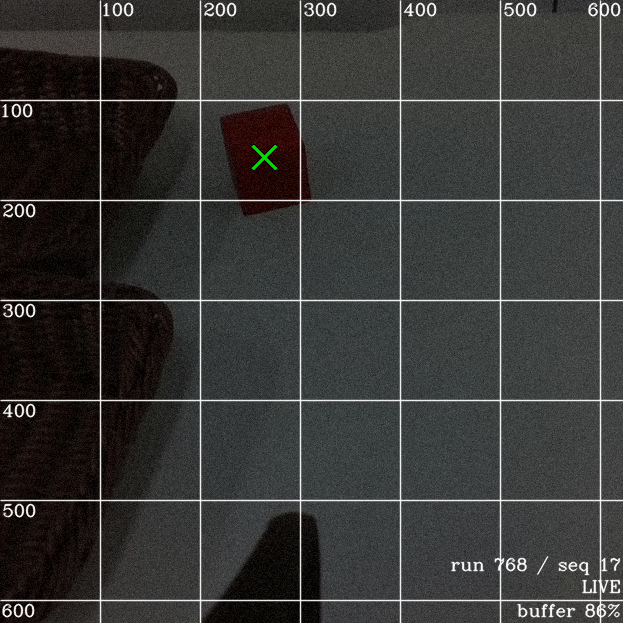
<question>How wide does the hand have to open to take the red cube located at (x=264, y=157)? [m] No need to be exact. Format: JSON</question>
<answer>{"value_m": 0.05}</answer>
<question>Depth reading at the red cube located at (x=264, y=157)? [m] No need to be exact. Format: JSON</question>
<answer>{"value_m": 0.55}</answer>
